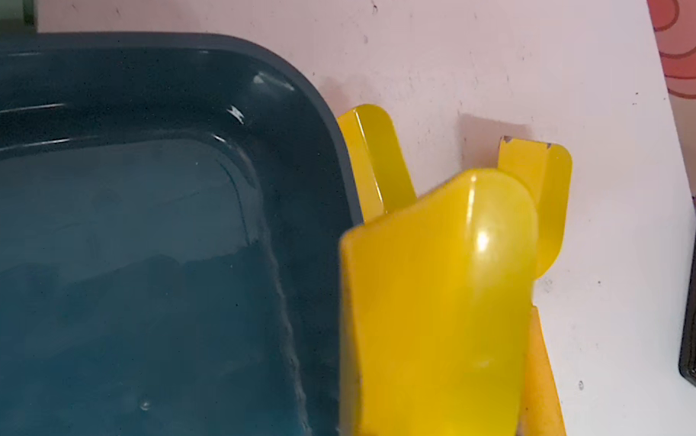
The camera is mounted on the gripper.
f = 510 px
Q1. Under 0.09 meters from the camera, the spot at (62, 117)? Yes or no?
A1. no

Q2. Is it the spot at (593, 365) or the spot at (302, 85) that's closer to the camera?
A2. the spot at (302, 85)

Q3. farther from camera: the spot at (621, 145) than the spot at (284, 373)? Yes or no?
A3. yes

